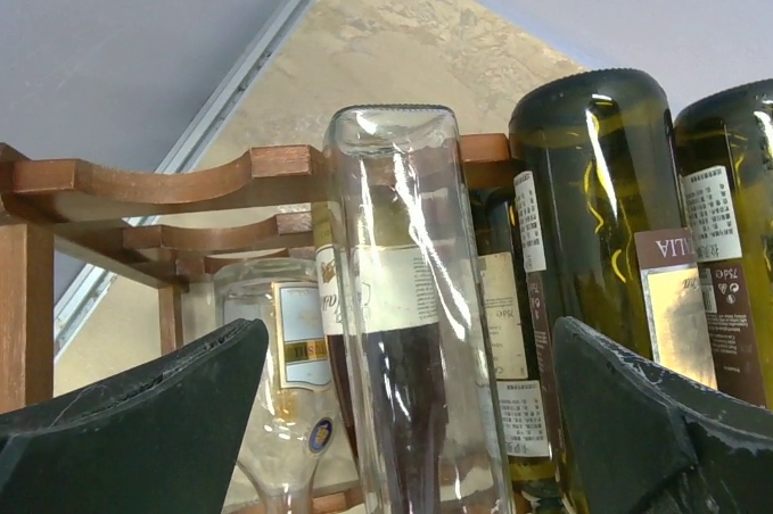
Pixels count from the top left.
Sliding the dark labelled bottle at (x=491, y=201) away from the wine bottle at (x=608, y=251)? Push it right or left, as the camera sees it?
left
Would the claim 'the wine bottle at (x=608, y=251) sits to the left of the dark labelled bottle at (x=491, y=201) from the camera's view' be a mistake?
yes
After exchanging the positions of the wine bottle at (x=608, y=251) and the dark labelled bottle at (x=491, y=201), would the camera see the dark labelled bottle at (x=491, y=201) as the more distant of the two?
no
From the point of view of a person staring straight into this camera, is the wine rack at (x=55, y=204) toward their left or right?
right
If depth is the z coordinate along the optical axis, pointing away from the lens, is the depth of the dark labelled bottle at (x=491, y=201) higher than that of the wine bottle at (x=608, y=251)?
yes
